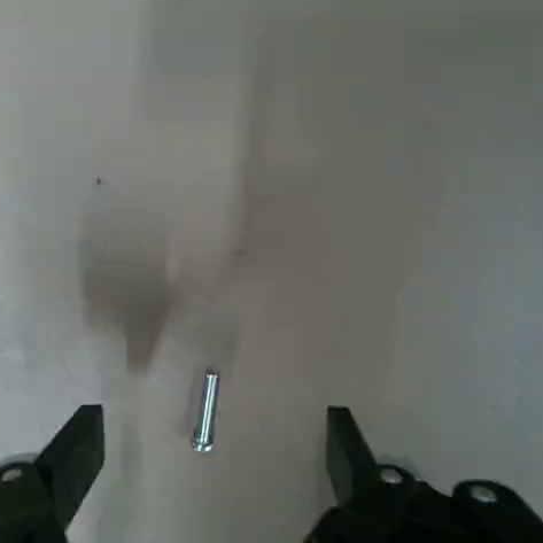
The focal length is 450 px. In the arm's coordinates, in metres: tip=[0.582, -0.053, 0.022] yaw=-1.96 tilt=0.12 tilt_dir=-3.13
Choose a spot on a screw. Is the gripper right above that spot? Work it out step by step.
Screw: pixel (203, 411)
Going straight down, the gripper lands at: (218, 383)
Offset right in the picture ~ -0.005 m
Offset up in the picture ~ -0.013 m
Picture right, in the arm's axes = (cos(yaw), sin(yaw)) = (cos(-1.96), sin(-1.96)) = (-0.379, -0.925)
Picture up, in the arm's axes = (-sin(yaw), cos(yaw)) = (0.925, -0.379)
Move = offset right * picture right + offset up * picture up = -0.005 * (-0.379, -0.925) + (-0.013) * (0.925, -0.379) = (-0.010, 0.010) m
Target = tip + move = (0.582, -0.053) + (-0.010, 0.010) = (0.572, -0.043) m
Length of the move = sqrt((-0.010)**2 + 0.010**2) = 0.014 m
Lined up (within 0.02 m)? 0.014 < 0.02, so yes
